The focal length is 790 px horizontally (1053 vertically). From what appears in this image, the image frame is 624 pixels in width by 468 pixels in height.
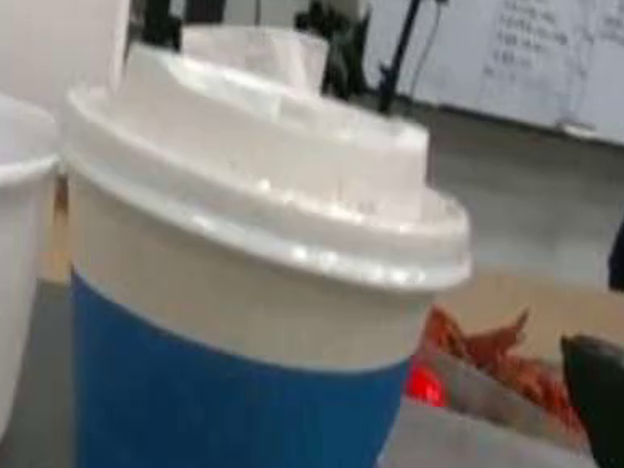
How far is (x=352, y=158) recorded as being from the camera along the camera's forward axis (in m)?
0.124

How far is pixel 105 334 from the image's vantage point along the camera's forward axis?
0.454ft

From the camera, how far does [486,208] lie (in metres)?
3.149

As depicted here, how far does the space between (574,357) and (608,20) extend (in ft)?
9.755

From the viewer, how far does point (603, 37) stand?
9.521ft

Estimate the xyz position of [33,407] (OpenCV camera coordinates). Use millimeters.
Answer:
(-119, 55, 317)

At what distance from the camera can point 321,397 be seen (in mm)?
128

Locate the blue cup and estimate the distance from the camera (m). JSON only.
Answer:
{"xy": [232, 444], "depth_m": 0.129}

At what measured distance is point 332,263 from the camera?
0.120 m

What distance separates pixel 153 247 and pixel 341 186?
0.102ft

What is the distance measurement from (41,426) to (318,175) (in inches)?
8.84

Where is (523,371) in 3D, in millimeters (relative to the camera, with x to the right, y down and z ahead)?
(107, 55, 427)

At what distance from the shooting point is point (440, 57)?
9.013 ft

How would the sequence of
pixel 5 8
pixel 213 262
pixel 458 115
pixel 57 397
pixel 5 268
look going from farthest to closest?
pixel 458 115 > pixel 5 8 > pixel 57 397 > pixel 5 268 > pixel 213 262

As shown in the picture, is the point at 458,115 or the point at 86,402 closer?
the point at 86,402

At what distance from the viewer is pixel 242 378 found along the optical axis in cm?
12.6

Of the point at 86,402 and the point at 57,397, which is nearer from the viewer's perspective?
the point at 86,402
